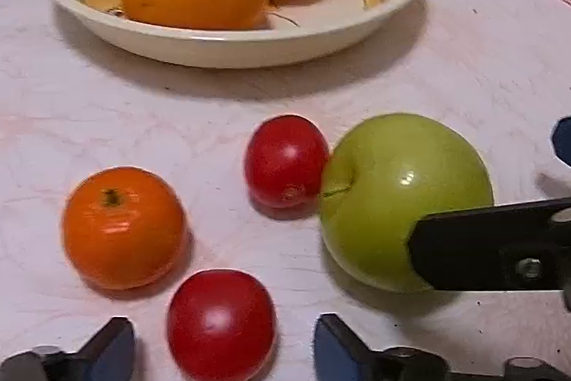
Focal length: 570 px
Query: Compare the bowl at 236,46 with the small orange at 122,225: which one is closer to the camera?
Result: small orange
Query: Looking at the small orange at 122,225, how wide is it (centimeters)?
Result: 3.9
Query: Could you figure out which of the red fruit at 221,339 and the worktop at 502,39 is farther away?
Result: worktop
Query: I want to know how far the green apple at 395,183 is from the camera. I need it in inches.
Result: 5.8
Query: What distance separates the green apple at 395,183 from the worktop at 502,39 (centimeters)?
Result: 16.9
